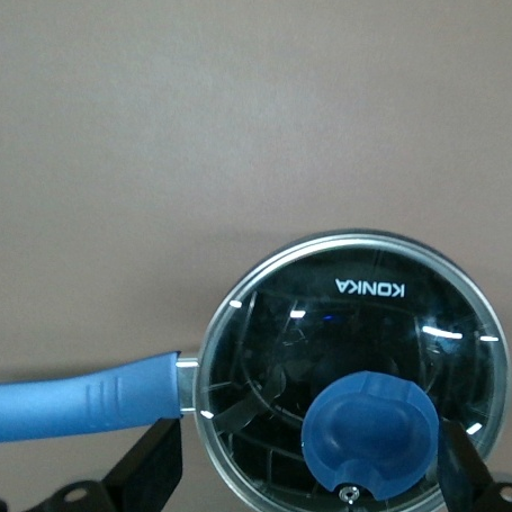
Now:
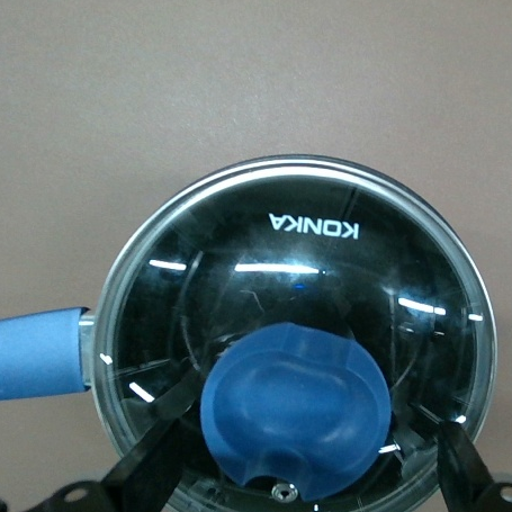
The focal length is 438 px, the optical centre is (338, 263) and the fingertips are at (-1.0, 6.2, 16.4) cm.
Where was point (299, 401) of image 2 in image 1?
[373, 428]
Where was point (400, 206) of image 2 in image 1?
[435, 268]
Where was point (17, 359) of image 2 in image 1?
[134, 396]
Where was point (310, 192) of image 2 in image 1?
[365, 260]
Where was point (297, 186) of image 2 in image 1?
[355, 255]
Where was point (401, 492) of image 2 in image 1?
[431, 493]
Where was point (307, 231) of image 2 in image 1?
[365, 292]
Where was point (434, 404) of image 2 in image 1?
[452, 413]
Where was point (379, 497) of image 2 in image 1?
[412, 498]
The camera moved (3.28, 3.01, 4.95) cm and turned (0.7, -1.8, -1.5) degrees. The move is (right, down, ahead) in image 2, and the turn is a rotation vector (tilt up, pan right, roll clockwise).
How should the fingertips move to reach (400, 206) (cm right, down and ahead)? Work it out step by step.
Same point in image 1: (435, 268)
Lens distortion: small
With the camera's turn undone = (435, 268) rotated by (-0.7, 1.8, 1.5) degrees = (449, 276)
Parallax in y = 276 - 206 = 70 px
Pixels from centre = 276 - 263 = 13 px
Depth = (focal length * move down - pixels from centre * move ahead) / parallax = (438 * 3.01 - 13 * 4.95) / 70 = (1318.38 - 64.35) / 70 = 1254.03 / 70 = 17.9 cm
Right of the camera = (x - centre x) * depth / focal length = (400 - 338) * 17.9 / 438 = 2.5 cm
Down from the camera = (y - centre y) * depth / focal length = (206 - 263) * 17.9 / 438 = -2.3 cm
Offset = (right, down, depth) - fingertips = (2.5, -2.3, 17.9) - (-1.0, 6.2, 16.4) = (3.5, -8.5, 1.5) cm
Between the fingers? no
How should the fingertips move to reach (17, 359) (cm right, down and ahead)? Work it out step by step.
Same point in image 1: (134, 396)
Lens distortion: small
With the camera's turn undone = (134, 396) rotated by (-0.7, 1.8, 1.5) degrees = (146, 395)
Parallax in x = 146 - 17 = 129 px
Pixels from centre = 146 - 338 = -192 px
Depth = (focal length * move right - pixels from centre * move ahead) / parallax = (438 * 3.28 - (-192) * 4.95) / 129 = (1436.64 - (-950.4)) / 129 = 2387.04 / 129 = 18.5 cm
Right of the camera ~ -13.8 cm
Down from the camera ~ 4.1 cm
Offset = (right, down, depth) - fingertips = (-13.8, 4.1, 18.5) - (-1.0, 6.2, 16.4) = (-12.8, -2.1, 2.1) cm
Between the fingers? no
